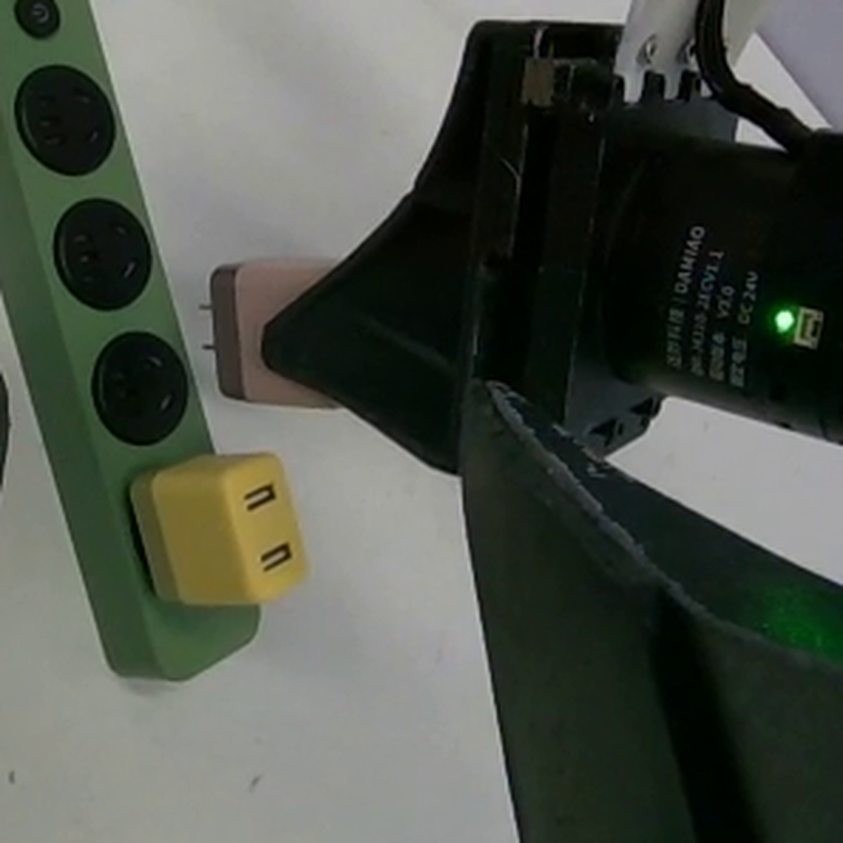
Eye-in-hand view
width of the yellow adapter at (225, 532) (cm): 5
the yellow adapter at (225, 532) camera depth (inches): 12
